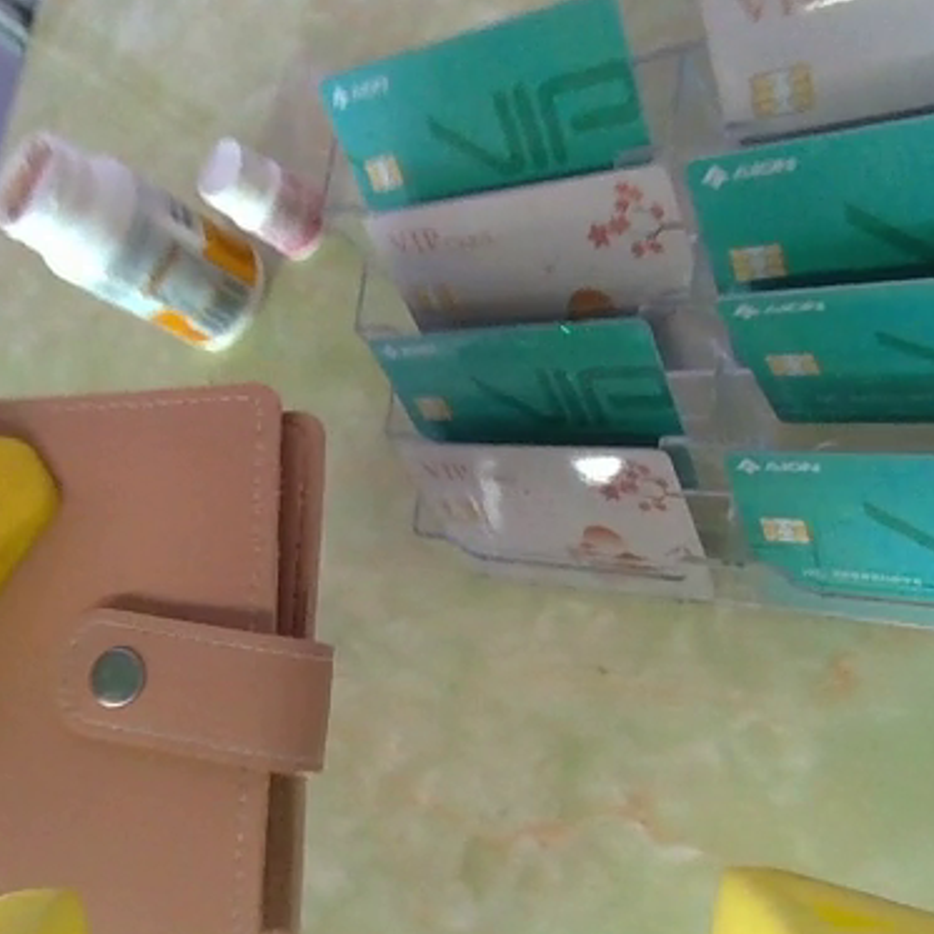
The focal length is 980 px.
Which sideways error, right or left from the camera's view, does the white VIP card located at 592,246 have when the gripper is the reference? right
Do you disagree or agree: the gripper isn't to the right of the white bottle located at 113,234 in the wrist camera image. disagree
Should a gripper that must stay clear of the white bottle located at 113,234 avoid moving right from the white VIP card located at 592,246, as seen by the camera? no
